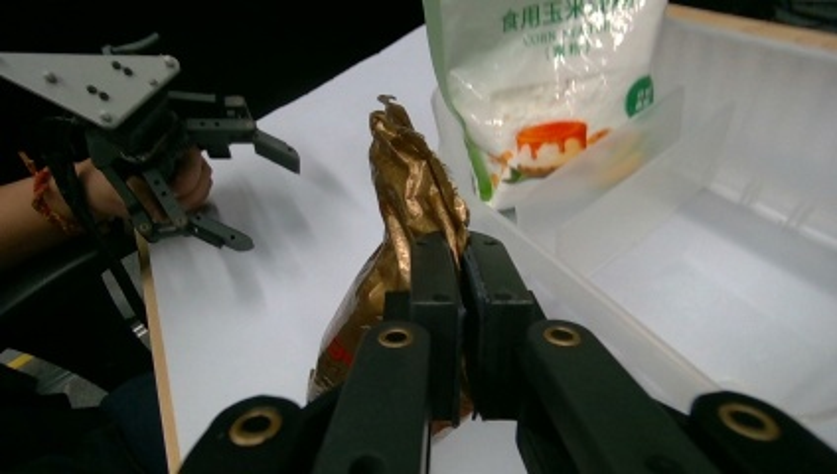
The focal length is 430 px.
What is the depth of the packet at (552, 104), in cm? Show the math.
Physical size ≈ 11.9 cm
Endpoints: (447, 104), (650, 104)
Apparent size = 650 − 447 = 203 px
Depth = focal length × physical size ÷ apparent size = 430 × 11.9 ÷ 203 = 25.2 cm
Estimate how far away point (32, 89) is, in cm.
23.9
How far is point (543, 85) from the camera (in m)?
0.247
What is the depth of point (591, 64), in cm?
24.2
